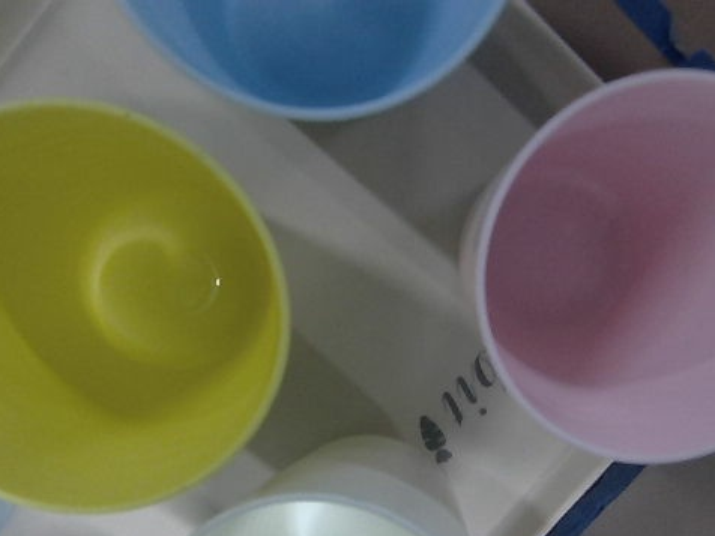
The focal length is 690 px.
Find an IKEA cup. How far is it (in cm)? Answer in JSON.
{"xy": [107, 307], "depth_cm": 20.4}
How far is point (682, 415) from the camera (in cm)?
16.2
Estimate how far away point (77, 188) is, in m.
0.17
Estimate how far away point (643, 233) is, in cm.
20.4
